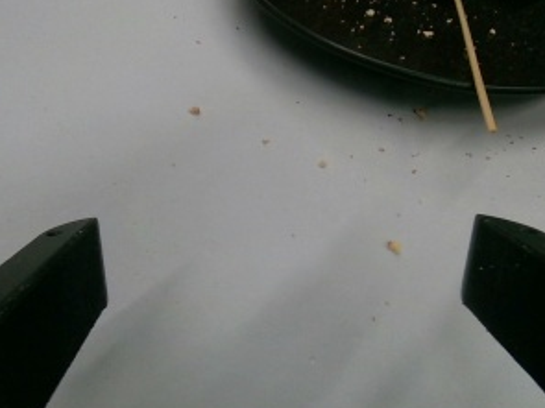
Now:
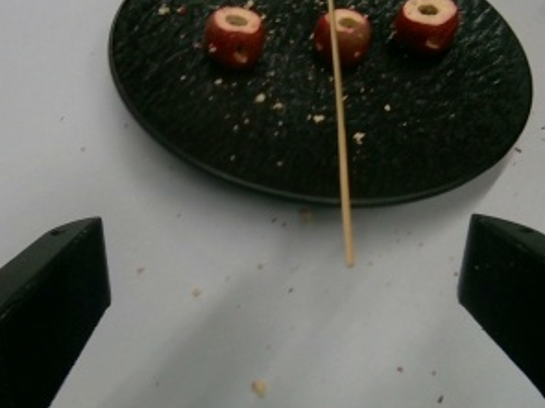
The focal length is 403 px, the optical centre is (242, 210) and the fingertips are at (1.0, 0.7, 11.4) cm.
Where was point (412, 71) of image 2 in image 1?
[512, 6]
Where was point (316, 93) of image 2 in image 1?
[421, 15]
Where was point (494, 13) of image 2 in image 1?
out of view
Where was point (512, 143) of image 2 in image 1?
out of view
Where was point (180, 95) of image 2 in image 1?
out of view
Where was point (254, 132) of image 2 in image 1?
[371, 35]
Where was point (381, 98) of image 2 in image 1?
[487, 23]
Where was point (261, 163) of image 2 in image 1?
[385, 55]
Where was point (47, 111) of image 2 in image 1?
[159, 11]
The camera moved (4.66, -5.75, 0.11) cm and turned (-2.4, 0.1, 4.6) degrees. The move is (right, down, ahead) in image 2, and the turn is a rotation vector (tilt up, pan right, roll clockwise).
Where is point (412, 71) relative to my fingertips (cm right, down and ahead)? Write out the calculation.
In image 1: (512, 6)
Lens distortion: small
Without the rotation = (512, 6) rotated by (2.4, -0.1, -4.6) degrees = (499, -37)
Parallax in y = -37 − 71 = -108 px
Pixels from centre = -37 − 210 = -247 px
Depth = (focal length × move down − pixels from centre × move ahead) / parallax = (403 × (-5.75) − (-247) × 0.11) / (-108) = (-2317.25 − (-27.17)) / (-108) = -2290.08 / (-108) = 21.2 cm
Right of the camera = (x − centre x) × depth / focal length = (412 − 242) × 21.2 / 403 = 8.9 cm
Down from the camera = (y − centre y) × depth / focal length = (71 − 210) × 21.2 / 403 = -7.3 cm
From the fingertips = (right, down, depth) − fingertips = (8.9, -7.3, 21.2) − (1.0, 0.7, 11.4) = (7.9, -8.0, 9.8) cm
Between the fingers? no
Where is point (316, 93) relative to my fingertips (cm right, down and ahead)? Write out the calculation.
In image 1: (421, 15)
Lens distortion: small
Without the rotation = (421, 15) rotated by (2.4, -0.1, -4.6) degrees = (407, -20)
Parallax in y = -20 − 93 = -113 px
Pixels from centre = -20 − 210 = -230 px
Depth = (focal length × move down − pixels from centre × move ahead) / parallax = (403 × (-5.75) − (-230) × 0.11) / (-113) = (-2317.25 − (-25.3)) / (-113) = -2291.95 / (-113) = 20.3 cm
Right of the camera = (x − centre x) × depth / focal length = (316 − 242) × 20.3 / 403 = 3.7 cm
Down from the camera = (y − centre y) × depth / focal length = (93 − 210) × 20.3 / 403 = -5.9 cm
From the fingertips = (right, down, depth) − fingertips = (3.7, -5.9, 20.3) − (1.0, 0.7, 11.4) = (2.7, -6.6, 8.9) cm
Between the fingers? no
